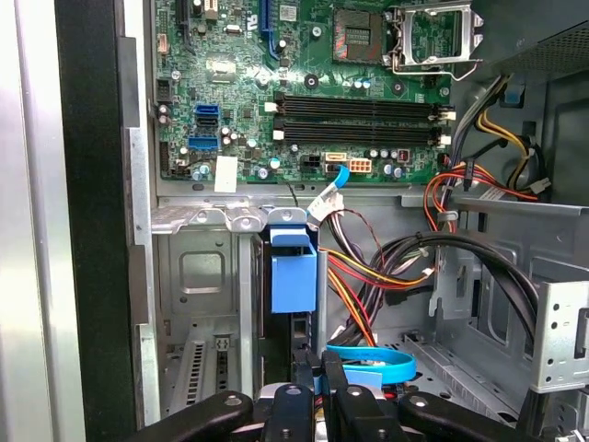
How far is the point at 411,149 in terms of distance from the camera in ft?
1.03

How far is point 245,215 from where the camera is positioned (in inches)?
6.15

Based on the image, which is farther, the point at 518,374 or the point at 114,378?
the point at 518,374

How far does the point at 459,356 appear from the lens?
0.31m

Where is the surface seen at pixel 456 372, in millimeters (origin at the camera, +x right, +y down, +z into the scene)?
(133, 120, 295)

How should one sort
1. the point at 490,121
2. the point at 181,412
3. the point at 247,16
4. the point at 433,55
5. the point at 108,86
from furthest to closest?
the point at 490,121 → the point at 433,55 → the point at 247,16 → the point at 108,86 → the point at 181,412

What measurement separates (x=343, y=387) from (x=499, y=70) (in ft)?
0.97

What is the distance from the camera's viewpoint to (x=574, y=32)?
22.0 centimetres

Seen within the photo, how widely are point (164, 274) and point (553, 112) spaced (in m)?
0.38

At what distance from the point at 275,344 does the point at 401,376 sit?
60 millimetres

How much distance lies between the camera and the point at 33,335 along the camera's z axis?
0.29m

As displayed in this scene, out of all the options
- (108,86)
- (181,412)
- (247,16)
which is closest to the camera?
(181,412)

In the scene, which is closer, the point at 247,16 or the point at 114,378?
the point at 114,378

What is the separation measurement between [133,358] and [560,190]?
37.0 cm

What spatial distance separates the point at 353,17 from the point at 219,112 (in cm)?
13.3

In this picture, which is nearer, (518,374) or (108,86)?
(108,86)

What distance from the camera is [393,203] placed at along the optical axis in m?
0.33

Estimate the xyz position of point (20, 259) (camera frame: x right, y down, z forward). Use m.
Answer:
(-0.216, 0.026, 0.283)

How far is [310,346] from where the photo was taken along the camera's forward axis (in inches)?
7.11

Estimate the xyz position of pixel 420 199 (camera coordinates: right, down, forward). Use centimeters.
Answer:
(11.2, -2.4, 32.5)

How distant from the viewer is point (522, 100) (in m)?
0.34

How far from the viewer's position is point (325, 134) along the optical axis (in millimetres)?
294

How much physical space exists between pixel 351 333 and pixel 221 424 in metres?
0.18
